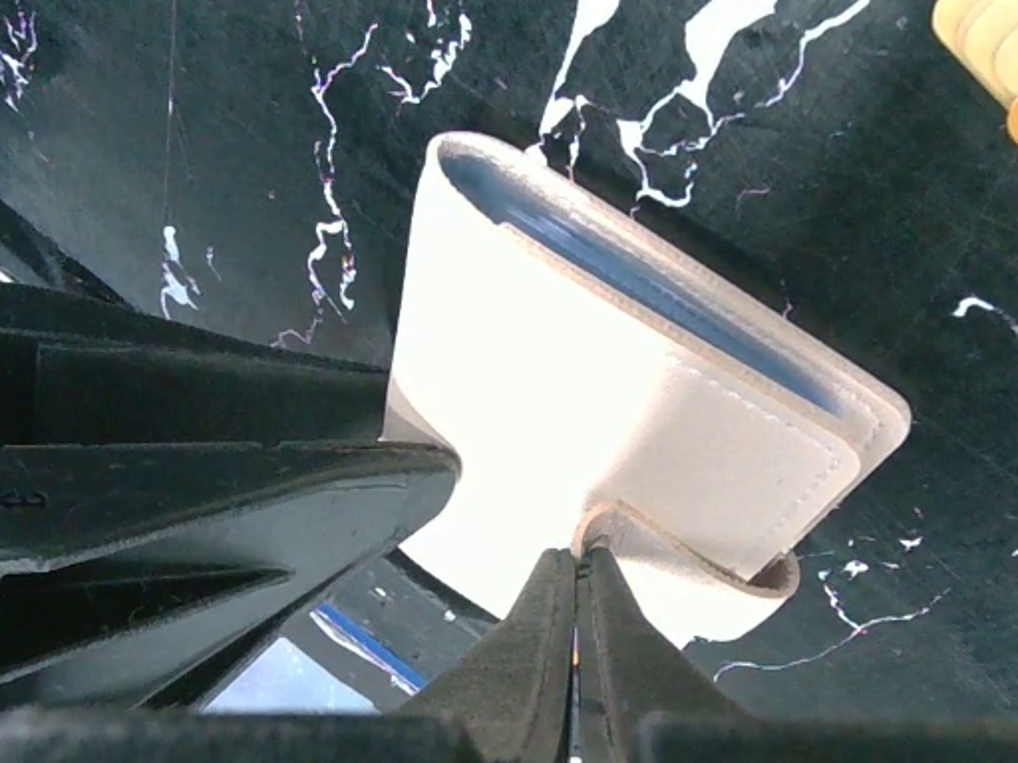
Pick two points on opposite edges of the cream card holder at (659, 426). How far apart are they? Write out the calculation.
Physical span ≈ 8.1 cm
Edges: (400, 312), (795, 568)
Span in pixels = √((795 - 400)² + (568 - 312)²) = 471 px
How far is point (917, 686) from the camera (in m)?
0.164
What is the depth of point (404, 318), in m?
0.145
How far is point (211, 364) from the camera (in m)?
0.157
